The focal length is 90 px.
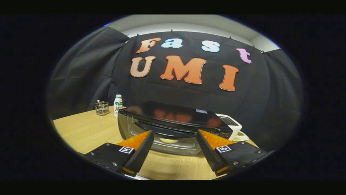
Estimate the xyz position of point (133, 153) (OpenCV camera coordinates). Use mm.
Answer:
(-45, 64, 70)

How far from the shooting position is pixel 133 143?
3.78 inches

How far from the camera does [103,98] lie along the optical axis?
104.3cm

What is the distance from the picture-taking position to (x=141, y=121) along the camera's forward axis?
24.3 cm

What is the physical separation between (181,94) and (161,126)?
627 millimetres

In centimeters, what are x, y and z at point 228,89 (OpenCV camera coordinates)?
(49.2, -12.1, 71.5)

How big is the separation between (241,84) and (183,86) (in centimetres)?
58.7

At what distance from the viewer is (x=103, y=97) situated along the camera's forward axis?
1.03 m

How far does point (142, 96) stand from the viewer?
960 mm

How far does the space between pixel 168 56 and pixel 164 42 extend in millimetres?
239

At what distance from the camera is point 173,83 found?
83.9 cm

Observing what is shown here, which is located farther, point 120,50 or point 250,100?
point 120,50

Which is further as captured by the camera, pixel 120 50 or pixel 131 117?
pixel 120 50

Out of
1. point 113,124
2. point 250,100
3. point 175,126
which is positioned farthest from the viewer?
point 250,100

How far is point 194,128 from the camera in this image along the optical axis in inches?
8.99

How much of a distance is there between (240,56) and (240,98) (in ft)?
1.70

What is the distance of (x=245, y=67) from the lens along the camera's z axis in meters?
0.64
